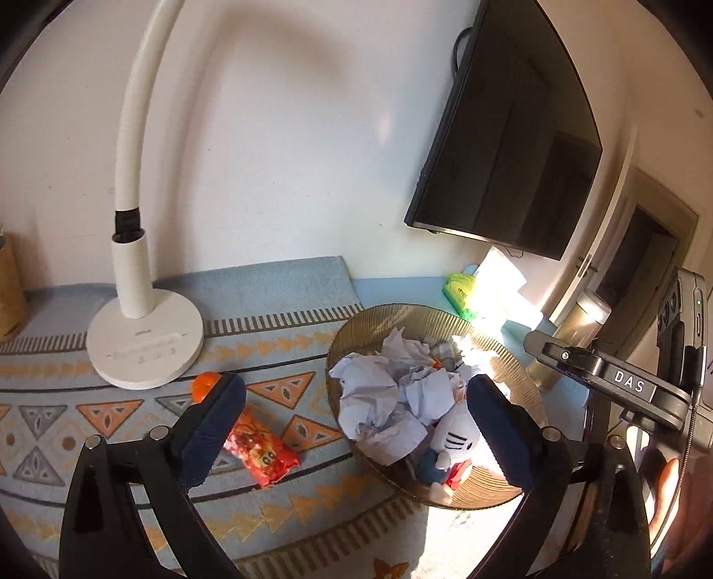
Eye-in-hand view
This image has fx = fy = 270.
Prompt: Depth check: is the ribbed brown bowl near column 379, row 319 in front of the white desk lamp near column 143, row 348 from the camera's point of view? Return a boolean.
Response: false

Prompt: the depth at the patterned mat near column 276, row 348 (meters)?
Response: Somewhere near 0.328 m.

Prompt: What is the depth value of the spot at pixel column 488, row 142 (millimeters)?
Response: The depth is 341 mm.

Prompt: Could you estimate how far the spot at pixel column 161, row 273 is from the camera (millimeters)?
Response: Its depth is about 324 mm.

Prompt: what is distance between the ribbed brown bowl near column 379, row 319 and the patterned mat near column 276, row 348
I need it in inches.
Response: That's roughly 5.2 in.

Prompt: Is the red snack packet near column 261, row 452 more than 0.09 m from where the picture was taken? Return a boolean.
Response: true

